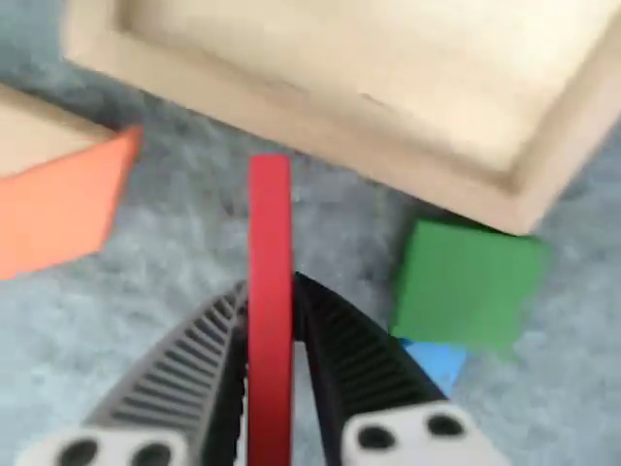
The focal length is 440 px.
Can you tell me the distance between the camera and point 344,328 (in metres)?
0.10

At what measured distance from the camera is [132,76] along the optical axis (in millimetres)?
104

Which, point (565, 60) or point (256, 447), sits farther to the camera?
point (565, 60)

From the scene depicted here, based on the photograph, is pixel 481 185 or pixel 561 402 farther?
pixel 561 402

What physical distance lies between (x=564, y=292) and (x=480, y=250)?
0.141ft

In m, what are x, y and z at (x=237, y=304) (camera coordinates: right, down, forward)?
(-0.018, 0.018, 0.108)

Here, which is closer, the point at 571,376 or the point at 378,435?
the point at 378,435

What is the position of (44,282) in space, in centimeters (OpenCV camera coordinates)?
(-8.2, 1.5, 13.5)

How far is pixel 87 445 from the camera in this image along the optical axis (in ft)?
0.23

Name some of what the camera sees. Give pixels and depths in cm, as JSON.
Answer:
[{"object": "blue triangle", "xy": [437, 361], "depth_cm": 14.5}, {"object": "square wooden tray", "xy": [290, 125], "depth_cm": 11.1}]

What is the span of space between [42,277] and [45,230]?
25 millimetres

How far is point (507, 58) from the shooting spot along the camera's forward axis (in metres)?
0.11

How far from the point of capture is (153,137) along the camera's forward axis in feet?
0.37

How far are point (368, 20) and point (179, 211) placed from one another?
0.07 meters

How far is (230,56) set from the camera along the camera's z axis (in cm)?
10.5

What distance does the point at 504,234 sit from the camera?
0.407 ft

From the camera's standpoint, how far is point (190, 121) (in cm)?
11.2
